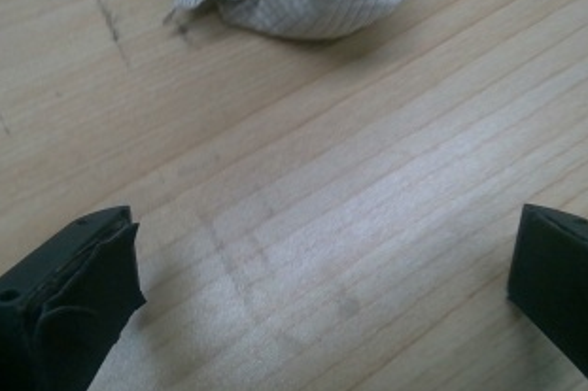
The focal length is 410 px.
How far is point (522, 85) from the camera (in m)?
0.12
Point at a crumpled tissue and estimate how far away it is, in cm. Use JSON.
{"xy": [303, 0], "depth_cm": 12.4}
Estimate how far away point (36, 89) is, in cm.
13.2
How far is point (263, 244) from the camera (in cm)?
10.8
